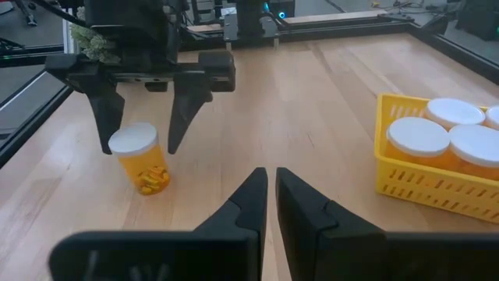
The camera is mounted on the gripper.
If the round white cap near (134, 139) were slid sideways to the nearer side edge of the photo, which edge would it reach, right or left?

Left.

To slide the round white cap near (134, 139) to the horizontal centre of the photo, which way should it move, right or left?

Right.

